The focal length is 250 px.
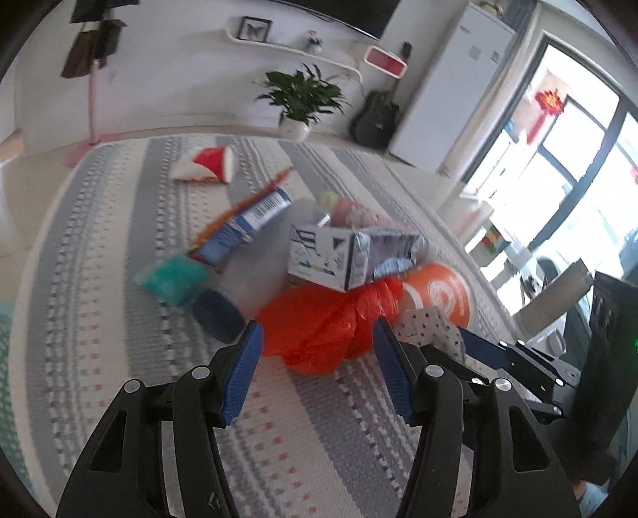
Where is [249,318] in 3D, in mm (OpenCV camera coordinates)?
(-45, 35, 150)

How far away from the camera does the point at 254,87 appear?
1.201 meters

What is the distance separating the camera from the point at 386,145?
6.164ft

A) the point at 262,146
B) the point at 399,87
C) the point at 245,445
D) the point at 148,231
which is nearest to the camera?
the point at 245,445

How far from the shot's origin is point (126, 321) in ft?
0.452

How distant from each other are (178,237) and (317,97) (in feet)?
4.156

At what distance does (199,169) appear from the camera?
25.4 centimetres

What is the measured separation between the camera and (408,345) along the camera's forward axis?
9.0 centimetres

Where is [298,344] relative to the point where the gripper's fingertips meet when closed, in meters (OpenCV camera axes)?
(-0.012, 0.012, 0.006)

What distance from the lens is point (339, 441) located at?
0.139 m

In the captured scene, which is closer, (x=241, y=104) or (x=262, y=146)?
(x=262, y=146)

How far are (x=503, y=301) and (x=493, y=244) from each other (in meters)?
0.203

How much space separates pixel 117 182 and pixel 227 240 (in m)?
0.216

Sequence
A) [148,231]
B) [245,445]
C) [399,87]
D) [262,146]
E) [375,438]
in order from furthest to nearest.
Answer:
[399,87]
[262,146]
[148,231]
[375,438]
[245,445]

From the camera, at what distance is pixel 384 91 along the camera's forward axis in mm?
1554

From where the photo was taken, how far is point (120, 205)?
199mm

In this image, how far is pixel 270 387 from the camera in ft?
0.500

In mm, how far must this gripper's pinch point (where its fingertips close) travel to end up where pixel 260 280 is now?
53

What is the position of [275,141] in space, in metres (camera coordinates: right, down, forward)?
(-0.081, -0.225, 0.409)

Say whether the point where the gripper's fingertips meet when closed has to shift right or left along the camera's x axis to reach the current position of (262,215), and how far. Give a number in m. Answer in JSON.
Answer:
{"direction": "left", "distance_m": 0.034}

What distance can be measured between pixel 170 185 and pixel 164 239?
9.2 centimetres

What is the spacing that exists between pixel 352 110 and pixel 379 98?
9.47 inches

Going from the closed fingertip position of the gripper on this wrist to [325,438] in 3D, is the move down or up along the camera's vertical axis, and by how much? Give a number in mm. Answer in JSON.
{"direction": "down", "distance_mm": 86}

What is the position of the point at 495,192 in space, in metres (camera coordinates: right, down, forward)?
(2.160, -0.865, 2.354)

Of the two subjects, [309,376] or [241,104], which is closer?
[309,376]

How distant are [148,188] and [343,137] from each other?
1865 millimetres

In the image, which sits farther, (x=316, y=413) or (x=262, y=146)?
(x=262, y=146)
